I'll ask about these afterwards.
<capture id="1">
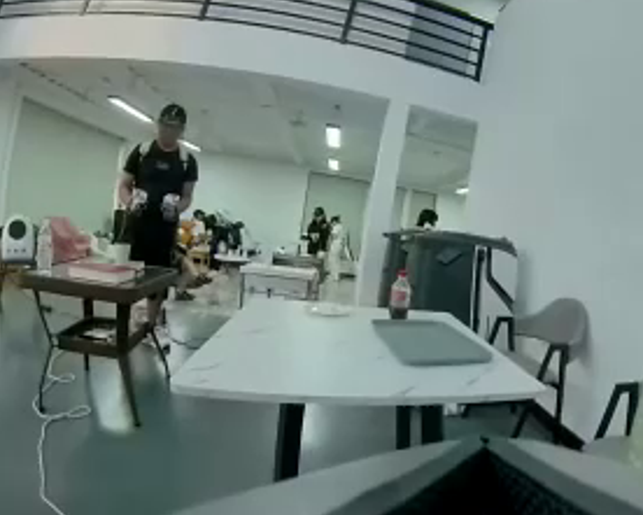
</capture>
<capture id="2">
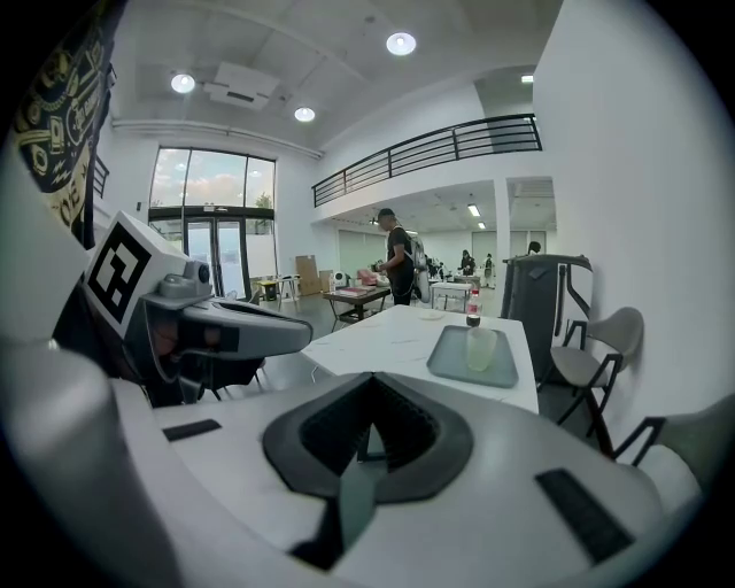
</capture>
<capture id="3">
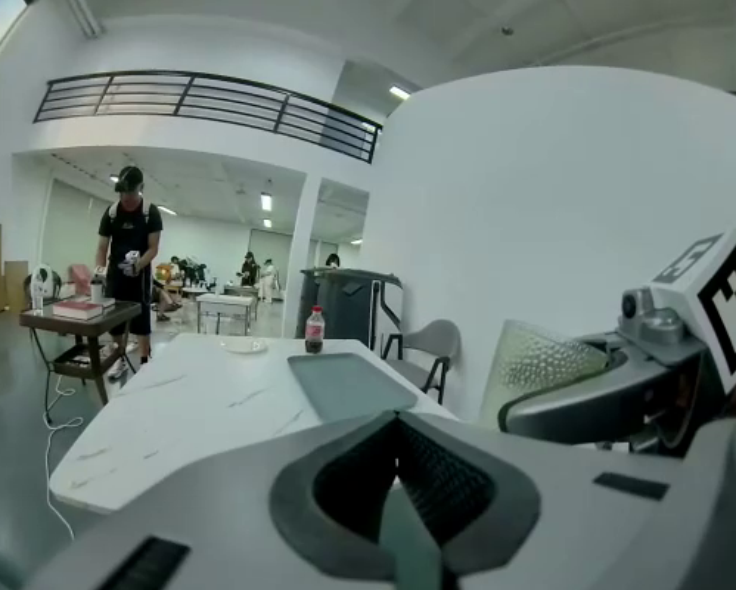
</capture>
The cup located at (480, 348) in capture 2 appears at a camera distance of 0.39 meters.
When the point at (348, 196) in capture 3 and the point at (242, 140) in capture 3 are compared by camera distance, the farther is the point at (348, 196) in capture 3.
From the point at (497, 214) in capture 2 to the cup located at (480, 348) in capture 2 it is 2.91 meters.
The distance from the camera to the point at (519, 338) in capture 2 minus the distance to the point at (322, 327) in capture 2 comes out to -2.31 meters.
